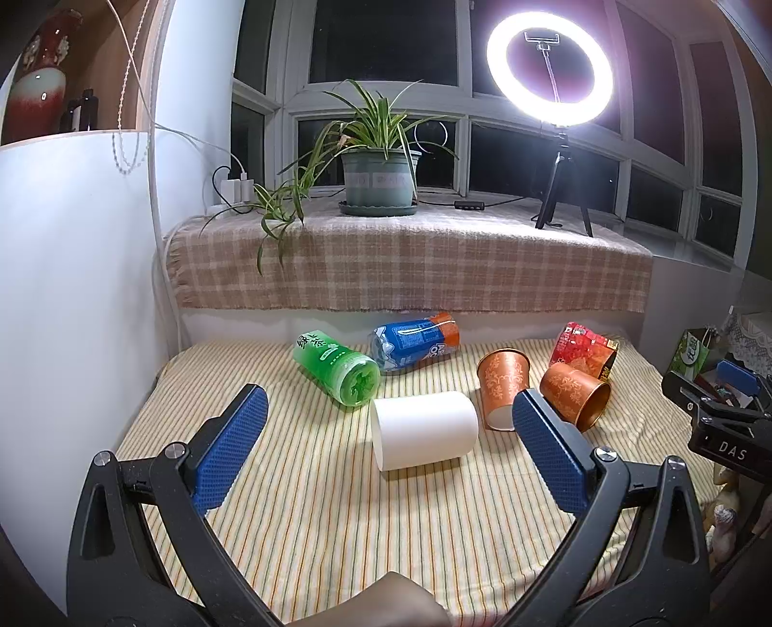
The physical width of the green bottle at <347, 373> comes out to 2.3 inches.
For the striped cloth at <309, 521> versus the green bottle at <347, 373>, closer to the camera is the striped cloth.
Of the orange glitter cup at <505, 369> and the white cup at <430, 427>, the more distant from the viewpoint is the orange glitter cup.
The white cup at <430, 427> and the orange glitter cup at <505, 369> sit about 5.3 inches from each other.
